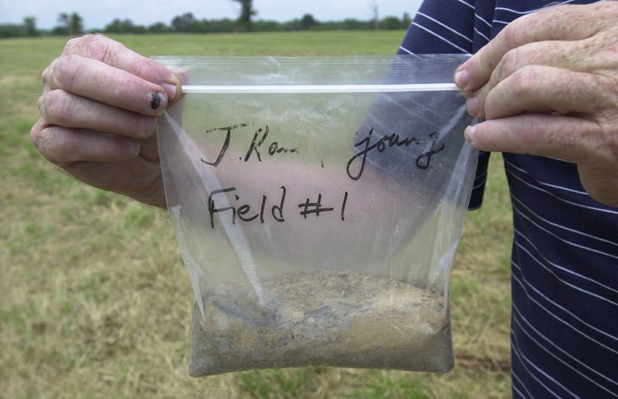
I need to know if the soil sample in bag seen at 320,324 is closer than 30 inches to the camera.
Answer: yes
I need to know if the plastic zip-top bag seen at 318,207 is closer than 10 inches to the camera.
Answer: no
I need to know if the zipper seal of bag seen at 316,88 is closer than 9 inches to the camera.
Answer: no
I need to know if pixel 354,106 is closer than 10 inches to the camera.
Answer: no
